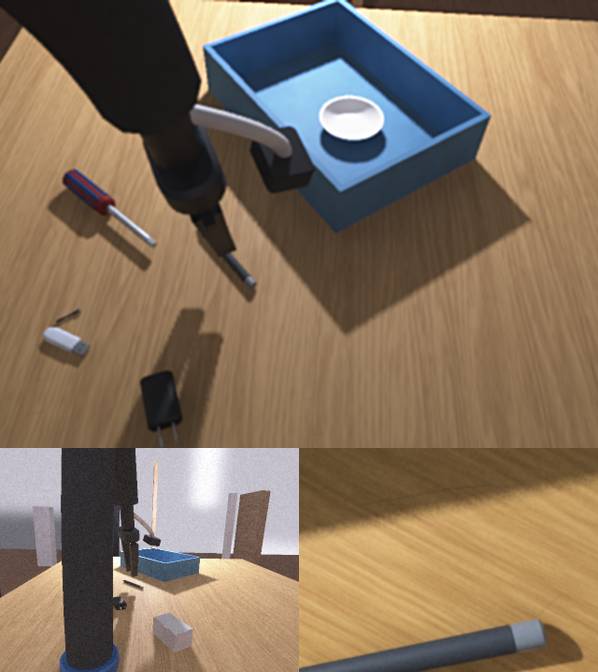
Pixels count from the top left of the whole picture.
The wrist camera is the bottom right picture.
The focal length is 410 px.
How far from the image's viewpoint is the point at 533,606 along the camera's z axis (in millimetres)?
145

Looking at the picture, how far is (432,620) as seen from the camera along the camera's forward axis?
0.487ft

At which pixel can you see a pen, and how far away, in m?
(418, 657), 0.140 m

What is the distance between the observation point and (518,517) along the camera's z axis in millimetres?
143

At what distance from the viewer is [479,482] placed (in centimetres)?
14.3

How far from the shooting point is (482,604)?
14.6 cm
